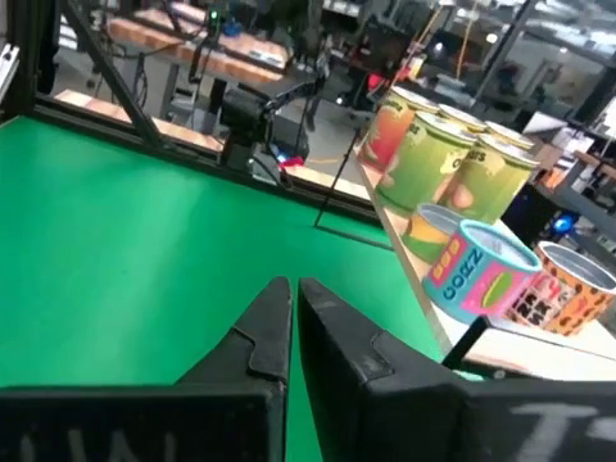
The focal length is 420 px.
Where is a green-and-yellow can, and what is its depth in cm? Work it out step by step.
Pixel: (433, 152)
Endpoints: (399, 212), (449, 120)
Apparent span = sqrt((449 - 399)^2 + (212 - 120)^2) = 105 px
Real span: about 10.0 cm
Depth = focal length * real span / apparent span = 420 * 10.0 / 105 = 40.0 cm
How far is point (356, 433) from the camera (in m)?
0.06
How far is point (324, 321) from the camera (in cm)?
8.0
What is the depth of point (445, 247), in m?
0.33
